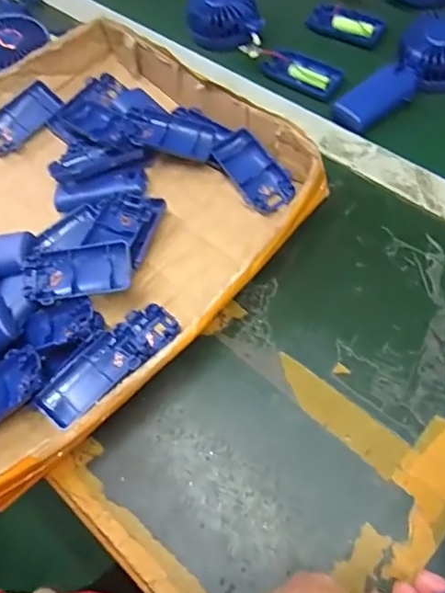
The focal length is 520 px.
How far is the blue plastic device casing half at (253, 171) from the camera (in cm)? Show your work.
Endpoints: (226, 139), (283, 205)
Physical size ≈ 8.7 cm
Size in the image = √((283 - 226)² + (205 - 139)²) = 87 px
Distance from the camera = focal length × physical size / size in the image = 520 × 8.7 / 87 = 52.0 cm
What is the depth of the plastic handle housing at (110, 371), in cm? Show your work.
Endpoints: (43, 414), (166, 311)
Physical size ≈ 13.3 cm
Size in the image = √((166 - 43)² + (414 - 311)²) = 160 px
Distance from the camera = focal length × physical size / size in the image = 520 × 13.3 / 160 = 43.2 cm
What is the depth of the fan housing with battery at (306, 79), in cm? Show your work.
Endpoints: (265, 58), (337, 88)
Physical size ≈ 9.1 cm
Size in the image = √((337 - 265)² + (88 - 58)²) = 78 px
Distance from the camera = focal length × physical size / size in the image = 520 × 9.1 / 78 = 60.7 cm
